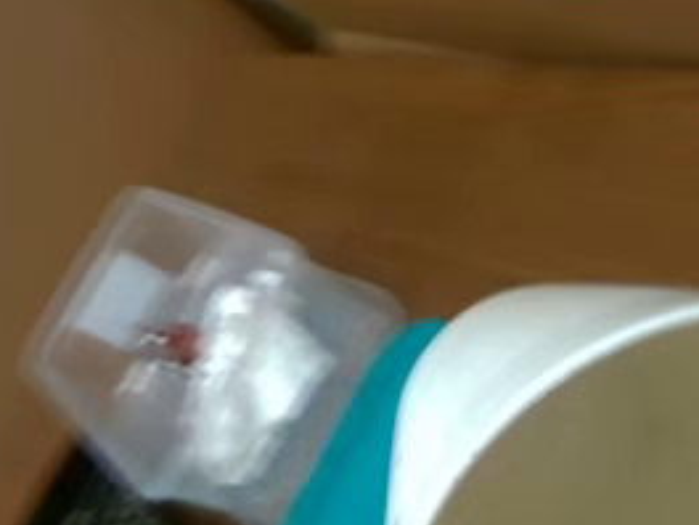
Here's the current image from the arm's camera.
Measure how far pixel (107, 359) and pixel (607, 136) are from each other. Use centimeters. Digits only. 48.8
Measure how far pixel (115, 78) and pixel (332, 104) are from each other. Use centimeters. Digits only. 31.0
Measure how far pixel (504, 9) and pixel (178, 189) are from each other. Use centimeters. Digits only. 51.4
Judge whether pixel (178, 189) lies more than 60 centimeters away from the camera. Yes
From the viewpoint of this shot, is pixel (634, 160) under 30 centimeters away? No
What's the camera's distance to pixel (607, 136) in centimeters? Digits only. 54.9
Pixel (115, 78) further away than pixel (332, 104)? Yes
